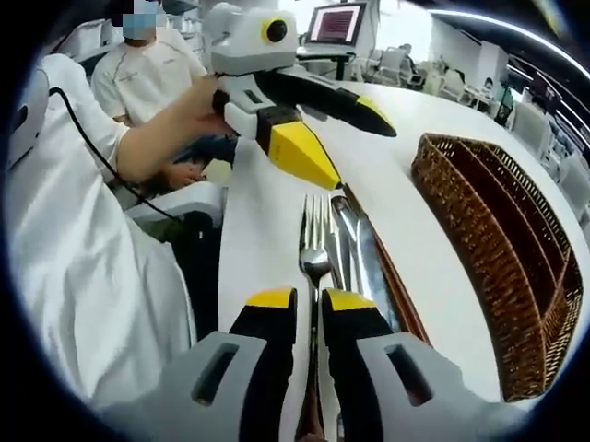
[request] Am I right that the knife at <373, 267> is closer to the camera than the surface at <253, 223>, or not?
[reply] Yes.
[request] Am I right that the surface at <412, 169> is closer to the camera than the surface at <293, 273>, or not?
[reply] No.
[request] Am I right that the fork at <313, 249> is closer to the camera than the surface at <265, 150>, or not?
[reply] No.
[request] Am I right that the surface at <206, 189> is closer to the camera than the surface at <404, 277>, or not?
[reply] No.
